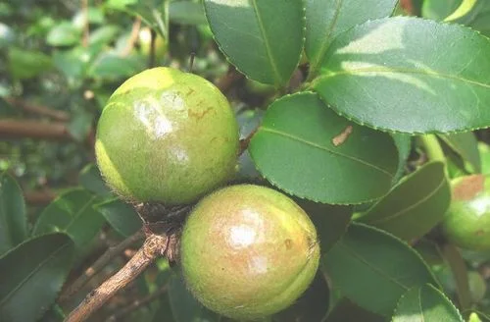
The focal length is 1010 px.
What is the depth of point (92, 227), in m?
0.363
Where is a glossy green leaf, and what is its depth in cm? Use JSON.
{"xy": [321, 153], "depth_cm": 27.6}
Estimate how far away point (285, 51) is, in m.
0.284
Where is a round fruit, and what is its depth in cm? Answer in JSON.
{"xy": [167, 137], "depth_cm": 25.8}
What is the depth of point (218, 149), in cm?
26.3
